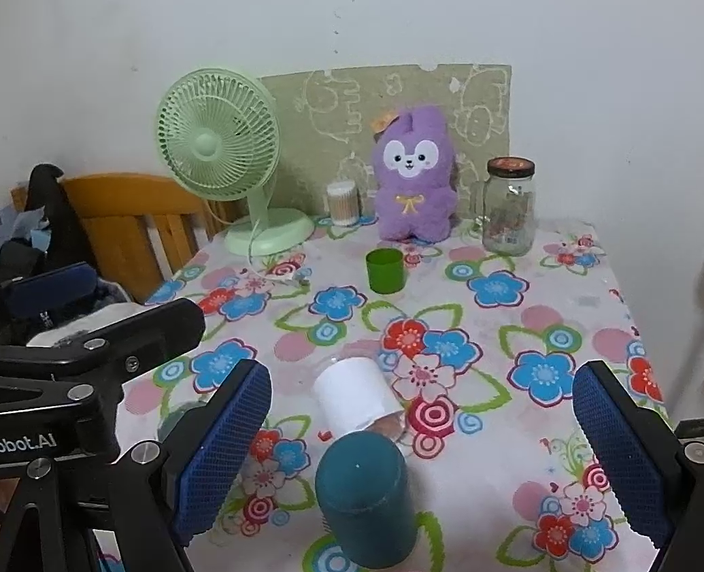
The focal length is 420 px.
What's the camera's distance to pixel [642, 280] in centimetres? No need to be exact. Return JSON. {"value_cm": 71}
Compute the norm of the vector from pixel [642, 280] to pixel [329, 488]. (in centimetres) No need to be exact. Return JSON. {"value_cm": 79}
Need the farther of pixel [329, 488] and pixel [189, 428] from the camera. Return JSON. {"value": "pixel [329, 488]"}
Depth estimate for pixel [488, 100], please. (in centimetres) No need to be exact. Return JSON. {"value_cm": 63}
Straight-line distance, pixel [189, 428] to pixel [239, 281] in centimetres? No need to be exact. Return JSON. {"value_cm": 59}
